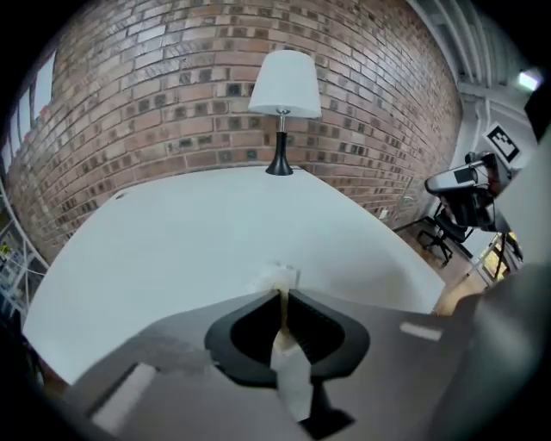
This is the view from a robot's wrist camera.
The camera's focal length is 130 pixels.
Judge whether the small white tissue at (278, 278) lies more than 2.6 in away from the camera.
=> Yes.
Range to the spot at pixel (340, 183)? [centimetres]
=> 68.7 cm.
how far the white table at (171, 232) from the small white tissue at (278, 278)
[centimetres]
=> 18.2 cm.
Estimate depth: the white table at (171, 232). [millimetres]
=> 172 mm.
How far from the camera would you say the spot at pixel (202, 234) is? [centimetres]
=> 17.5 cm.
